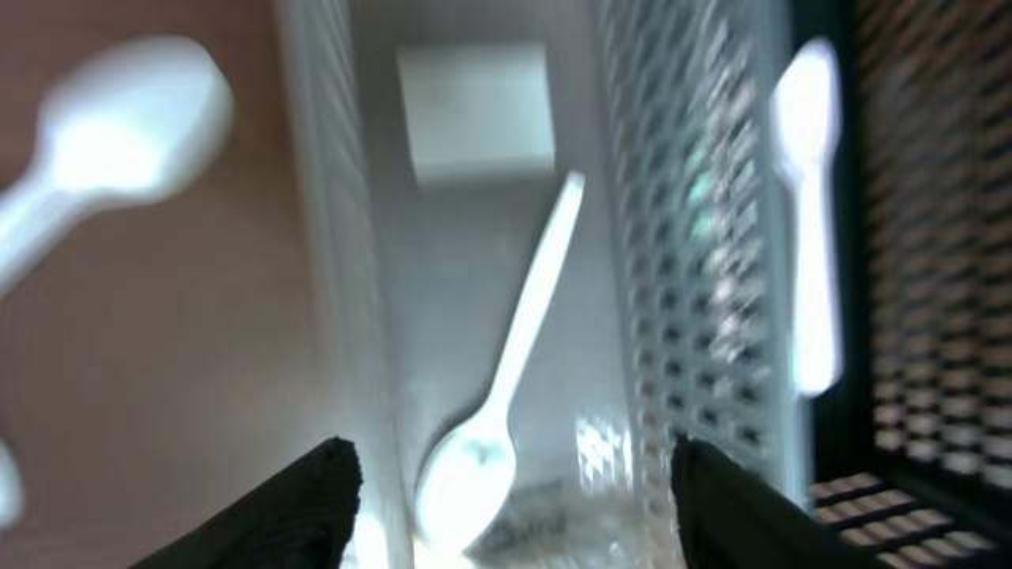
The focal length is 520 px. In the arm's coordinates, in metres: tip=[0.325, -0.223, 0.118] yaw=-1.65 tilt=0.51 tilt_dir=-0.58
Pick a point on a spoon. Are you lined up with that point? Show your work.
Spoon: at (135, 117)
Going straight down, the gripper lands at: (429, 362)
Gap right in the picture ≈ -0.106 m
Gap up in the picture ≈ 0.090 m
Picture right, in the arm's axes = (cos(yaw), sin(yaw)) = (cos(-1.65), sin(-1.65)) = (-0.079, -0.997)
Picture up, in the arm's axes = (-sin(yaw), cos(yaw)) = (0.997, -0.079)
Move = gap right × picture right + gap up × picture up = -0.106 × (-0.079, -0.997) + 0.090 × (0.997, -0.079) = (0.098, 0.099) m
Goal = tip + move = (0.325, -0.223) + (0.098, 0.099) = (0.423, -0.124) m
Length of the move = √(0.098² + 0.099²) = 0.139 m
Lined up (within 0.02 m)? 0.139 ≥ 0.02, so no
